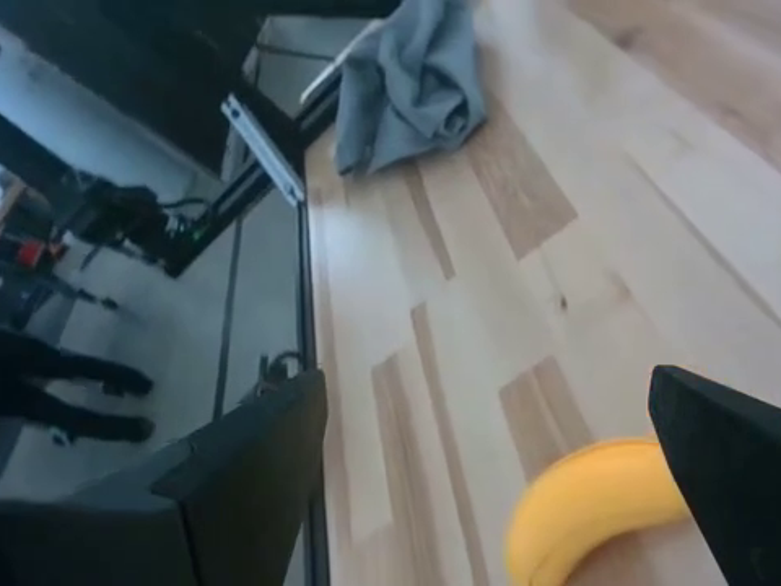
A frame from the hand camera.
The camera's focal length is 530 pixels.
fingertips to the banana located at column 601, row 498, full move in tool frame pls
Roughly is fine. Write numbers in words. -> fifty-two millimetres right, eighty-eight millimetres down and sixty-six millimetres forward
